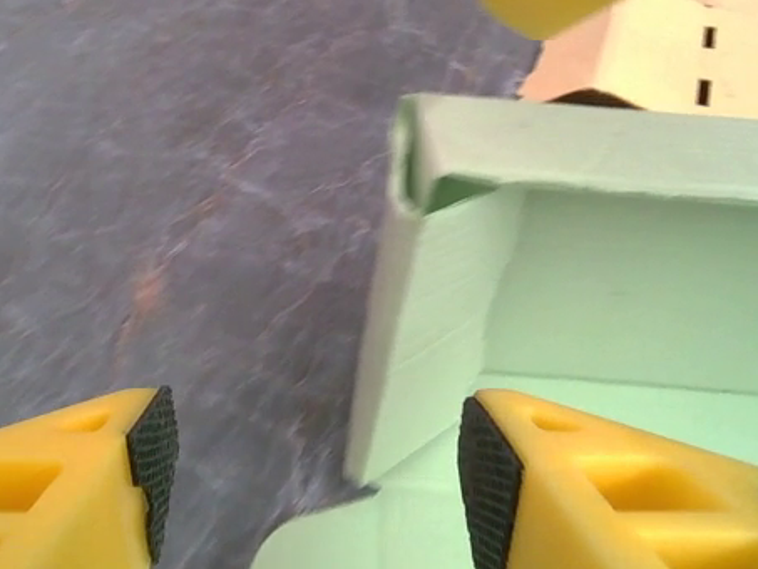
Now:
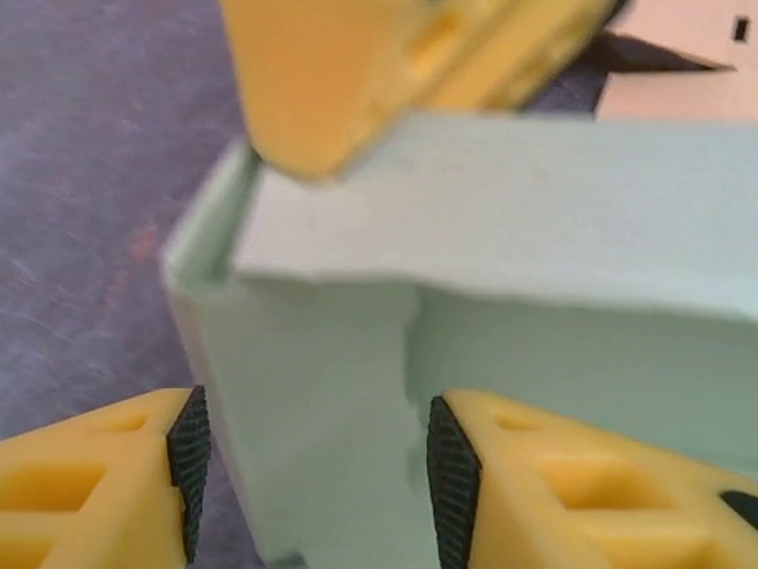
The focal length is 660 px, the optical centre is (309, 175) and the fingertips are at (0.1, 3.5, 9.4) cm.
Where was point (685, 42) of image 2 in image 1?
[649, 102]
